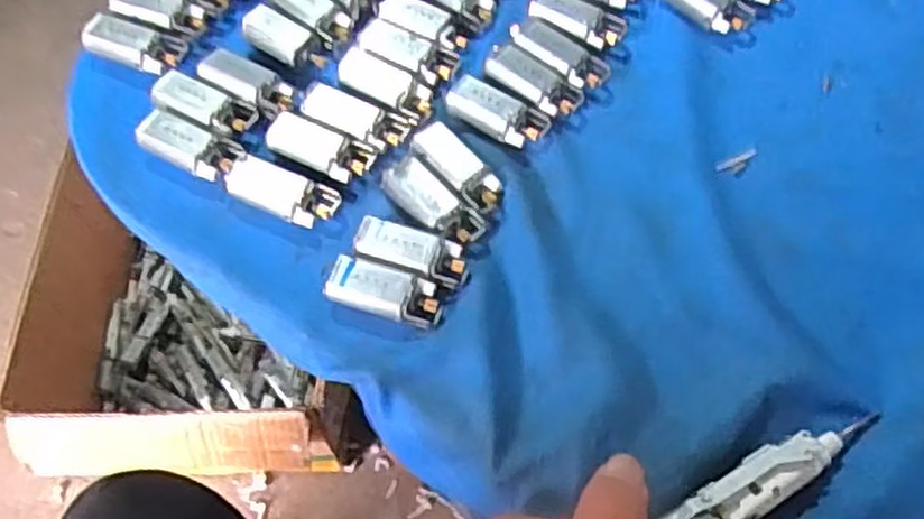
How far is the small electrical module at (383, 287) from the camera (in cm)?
33.5
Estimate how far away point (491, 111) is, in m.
0.370
